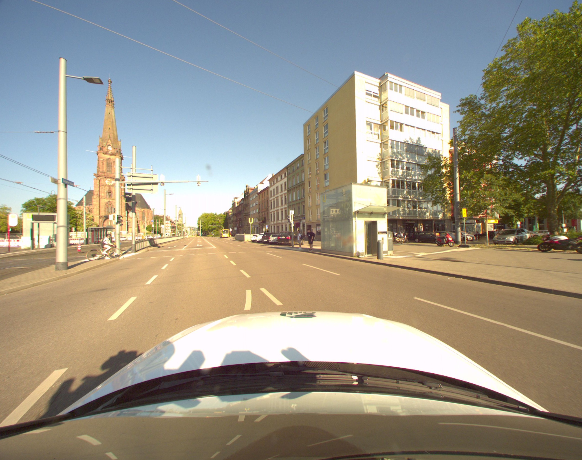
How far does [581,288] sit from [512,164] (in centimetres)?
2424

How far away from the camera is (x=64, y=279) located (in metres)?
7.94

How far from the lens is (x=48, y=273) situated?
869 centimetres

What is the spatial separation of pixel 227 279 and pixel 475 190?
70.5 ft

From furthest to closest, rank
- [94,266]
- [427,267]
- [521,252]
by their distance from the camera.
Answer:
[521,252] → [94,266] → [427,267]

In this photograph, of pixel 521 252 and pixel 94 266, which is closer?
pixel 94 266

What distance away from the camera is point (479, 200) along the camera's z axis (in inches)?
722

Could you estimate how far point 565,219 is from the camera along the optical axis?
5793 cm

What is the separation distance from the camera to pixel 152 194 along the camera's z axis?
1683 centimetres

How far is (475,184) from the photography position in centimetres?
2065

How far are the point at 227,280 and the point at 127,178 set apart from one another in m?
15.0

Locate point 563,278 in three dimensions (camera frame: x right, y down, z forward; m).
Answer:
(8.11, 1.48, 6.59)

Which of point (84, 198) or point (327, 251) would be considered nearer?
point (327, 251)

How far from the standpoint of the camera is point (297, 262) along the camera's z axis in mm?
10793

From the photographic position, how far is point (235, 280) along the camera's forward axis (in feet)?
22.5

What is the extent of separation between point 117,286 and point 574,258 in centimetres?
1892

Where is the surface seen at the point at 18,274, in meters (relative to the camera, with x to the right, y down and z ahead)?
(-12.16, 1.97, 9.55)

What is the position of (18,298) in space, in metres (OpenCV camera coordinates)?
(-7.08, 1.76, 5.58)

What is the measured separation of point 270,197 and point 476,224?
158 ft

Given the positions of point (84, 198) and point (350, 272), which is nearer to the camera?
point (350, 272)

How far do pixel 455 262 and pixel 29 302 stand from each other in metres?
14.4

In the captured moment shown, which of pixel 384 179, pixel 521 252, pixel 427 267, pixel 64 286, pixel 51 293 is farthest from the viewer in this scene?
pixel 384 179

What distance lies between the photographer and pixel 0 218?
5301cm
